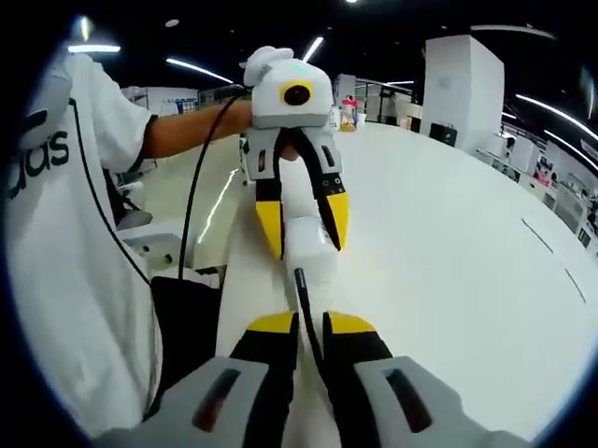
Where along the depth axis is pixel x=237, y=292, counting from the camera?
Roughly 0.15 m.
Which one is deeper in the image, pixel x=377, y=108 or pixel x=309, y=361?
Looks like pixel x=377, y=108.
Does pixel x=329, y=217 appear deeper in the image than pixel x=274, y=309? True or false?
True
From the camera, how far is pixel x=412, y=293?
0.15 m, roughly.
